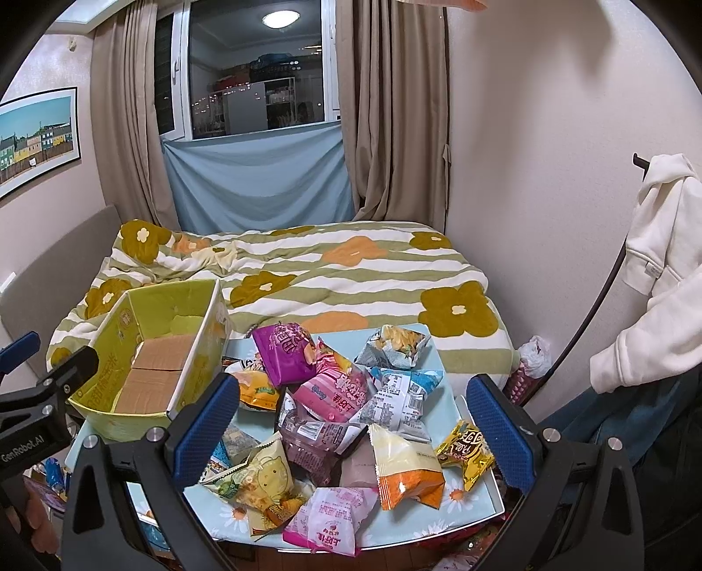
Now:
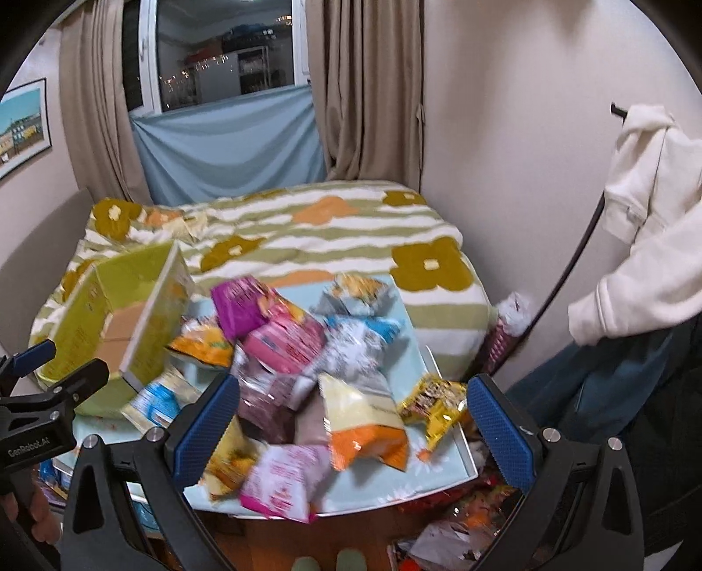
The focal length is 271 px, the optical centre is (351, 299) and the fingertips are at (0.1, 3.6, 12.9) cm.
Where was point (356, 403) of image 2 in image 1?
[404, 451]
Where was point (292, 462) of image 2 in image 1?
[341, 503]
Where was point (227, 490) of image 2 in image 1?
[272, 526]
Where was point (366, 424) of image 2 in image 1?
[412, 470]
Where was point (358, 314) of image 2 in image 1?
[399, 366]
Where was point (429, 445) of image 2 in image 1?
[465, 486]
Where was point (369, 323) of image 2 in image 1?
[412, 376]
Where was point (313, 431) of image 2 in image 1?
[358, 475]
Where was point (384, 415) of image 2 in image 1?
[427, 461]
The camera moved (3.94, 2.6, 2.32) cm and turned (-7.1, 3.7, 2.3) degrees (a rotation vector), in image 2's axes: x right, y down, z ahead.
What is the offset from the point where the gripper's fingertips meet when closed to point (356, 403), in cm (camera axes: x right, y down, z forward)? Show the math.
In image 1: (404, 451)
Lens distortion: too large to triangulate
Estimated depth ≈ 25.2 cm
Right of the camera ≈ 0.5 cm
Down from the camera ≈ 10.2 cm
Offset = (right, down, depth) − fingertips = (0.5, 10.2, 25.2) − (0.1, 3.6, 12.9) = (0.4, 6.6, 12.3) cm
Between the fingers? no
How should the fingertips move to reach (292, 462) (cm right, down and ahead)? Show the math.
In image 1: (341, 503)
Lens distortion: too large to triangulate
Estimated depth ≈ 22.4 cm
Right of the camera ≈ -5.7 cm
Down from the camera ≈ 15.8 cm
Offset = (right, down, depth) − fingertips = (-5.7, 15.8, 22.4) − (0.1, 3.6, 12.9) = (-5.8, 12.2, 9.5) cm
Between the fingers? no
